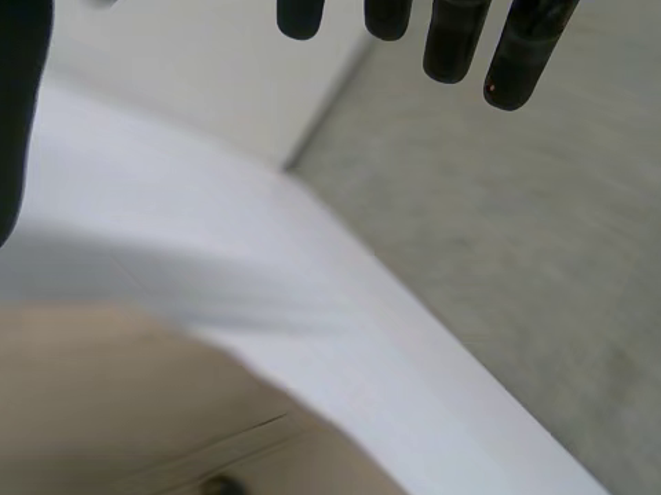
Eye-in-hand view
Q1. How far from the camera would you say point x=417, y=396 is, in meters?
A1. 0.518

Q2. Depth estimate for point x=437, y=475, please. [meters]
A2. 0.425

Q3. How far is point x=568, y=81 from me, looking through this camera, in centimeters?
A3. 68.7

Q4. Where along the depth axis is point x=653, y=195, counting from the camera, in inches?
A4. 24.0

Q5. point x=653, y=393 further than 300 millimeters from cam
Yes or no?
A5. yes

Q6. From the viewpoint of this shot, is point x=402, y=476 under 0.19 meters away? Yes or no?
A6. no

